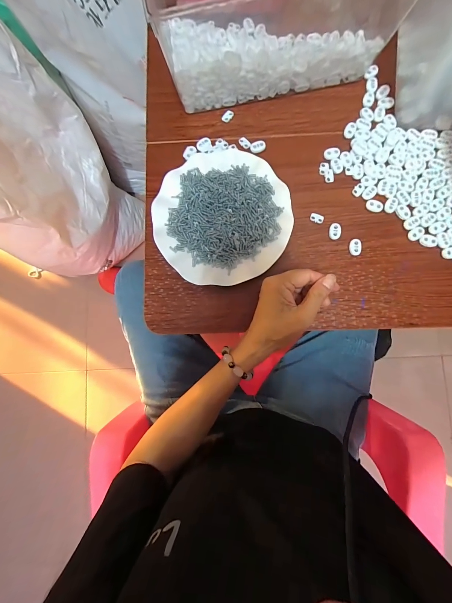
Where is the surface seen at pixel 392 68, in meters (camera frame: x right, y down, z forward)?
(0.246, -0.344, 0.373)

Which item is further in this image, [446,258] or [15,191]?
[15,191]

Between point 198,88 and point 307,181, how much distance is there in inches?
7.73

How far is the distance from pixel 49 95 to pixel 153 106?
29.6cm

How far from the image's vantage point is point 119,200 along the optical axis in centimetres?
75.8

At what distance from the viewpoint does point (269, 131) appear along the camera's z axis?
0.38 metres

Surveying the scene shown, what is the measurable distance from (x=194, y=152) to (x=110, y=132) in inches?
18.09

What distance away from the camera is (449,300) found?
0.34 m

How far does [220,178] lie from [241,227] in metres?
0.07

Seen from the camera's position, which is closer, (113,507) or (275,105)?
(113,507)

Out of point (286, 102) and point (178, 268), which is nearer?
point (178, 268)

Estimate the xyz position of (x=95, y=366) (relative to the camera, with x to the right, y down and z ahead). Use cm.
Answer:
(-45.0, 22.6, 87.3)

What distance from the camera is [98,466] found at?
36.0 cm

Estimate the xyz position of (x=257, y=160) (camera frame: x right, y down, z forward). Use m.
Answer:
(0.043, -0.194, 0.349)

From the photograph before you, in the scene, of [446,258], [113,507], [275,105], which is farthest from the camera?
[275,105]

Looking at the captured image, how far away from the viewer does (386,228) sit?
35.3cm

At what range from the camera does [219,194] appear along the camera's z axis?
34.9cm

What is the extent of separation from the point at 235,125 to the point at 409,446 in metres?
0.53

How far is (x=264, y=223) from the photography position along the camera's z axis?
1.119 feet

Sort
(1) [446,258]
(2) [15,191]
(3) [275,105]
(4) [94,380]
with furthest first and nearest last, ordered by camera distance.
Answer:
1. (4) [94,380]
2. (2) [15,191]
3. (3) [275,105]
4. (1) [446,258]

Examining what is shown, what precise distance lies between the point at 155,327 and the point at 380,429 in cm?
39.8

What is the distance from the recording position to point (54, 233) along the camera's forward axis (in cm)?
54.5

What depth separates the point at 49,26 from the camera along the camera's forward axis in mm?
414
